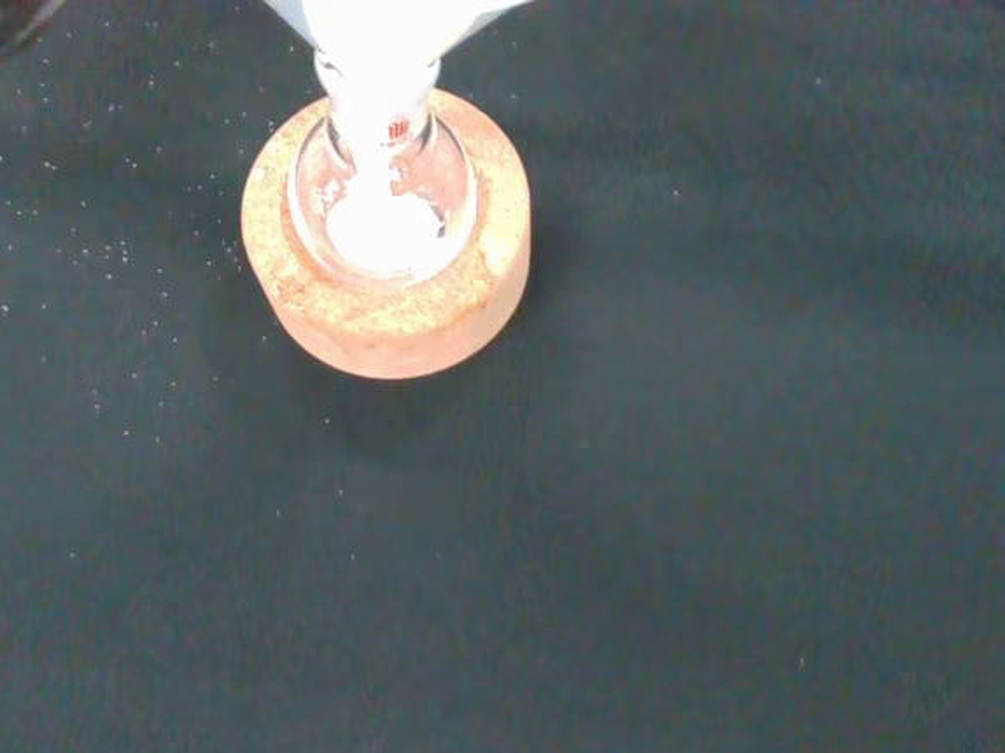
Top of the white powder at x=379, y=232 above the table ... 0.055 metres
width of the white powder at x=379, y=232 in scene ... 0.026 metres
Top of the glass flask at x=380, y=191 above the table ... 0.098 metres
